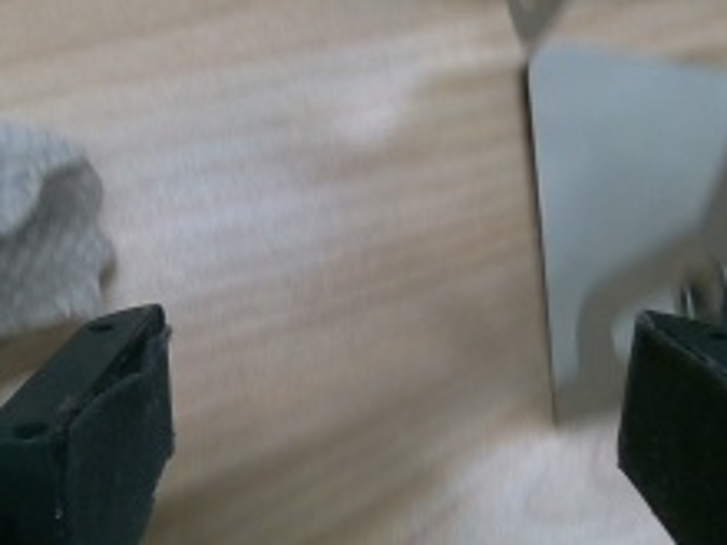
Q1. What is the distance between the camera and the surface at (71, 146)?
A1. 11.6 centimeters

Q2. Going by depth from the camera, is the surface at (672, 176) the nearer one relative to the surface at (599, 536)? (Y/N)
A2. N

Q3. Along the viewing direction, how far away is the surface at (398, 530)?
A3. 12.3 centimeters

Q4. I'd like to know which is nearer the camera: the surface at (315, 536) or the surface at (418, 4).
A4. the surface at (315, 536)

